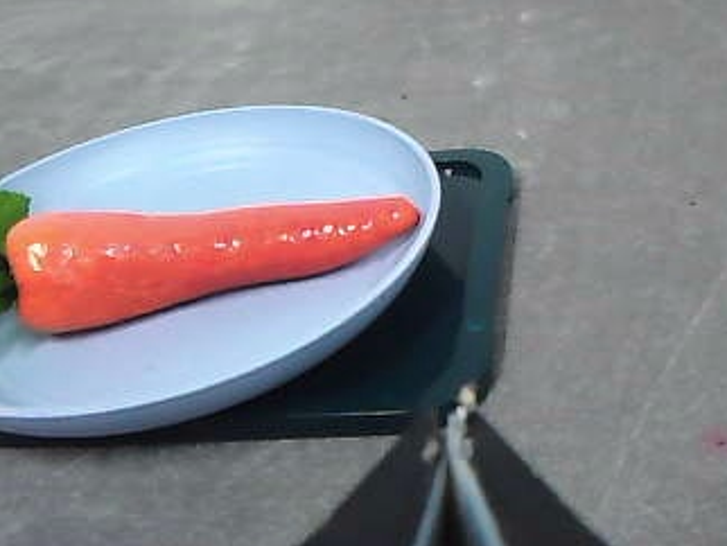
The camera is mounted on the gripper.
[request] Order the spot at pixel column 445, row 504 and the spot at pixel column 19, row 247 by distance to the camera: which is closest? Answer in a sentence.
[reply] The nearer one is the spot at pixel column 445, row 504.
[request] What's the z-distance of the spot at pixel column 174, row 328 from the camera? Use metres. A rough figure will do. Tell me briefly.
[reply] Somewhere near 0.36 meters.
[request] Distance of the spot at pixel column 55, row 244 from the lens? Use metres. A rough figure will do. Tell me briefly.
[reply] About 0.35 meters from the camera.
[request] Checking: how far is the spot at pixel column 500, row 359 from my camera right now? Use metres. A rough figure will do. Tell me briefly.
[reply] 0.33 meters or so.
